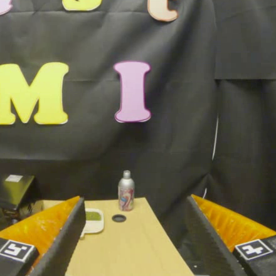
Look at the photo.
Comparing how far the spot at pixel (166, 4) and the wooden table at (130, 268) are from the camera, the nearer is the wooden table at (130, 268).
The camera is separated from the spot at pixel (66, 87) by 80.0 centimeters.
Measured point to point, the spot at pixel (257, 107) and the wooden table at (130, 268) are 79.2 centimeters apart.
Judging by eye, the spot at pixel (261, 94) is 67.7 centimeters from the camera.
The nearer to the camera, of the spot at pixel (9, 135) and the spot at pixel (264, 76), is the spot at pixel (264, 76).
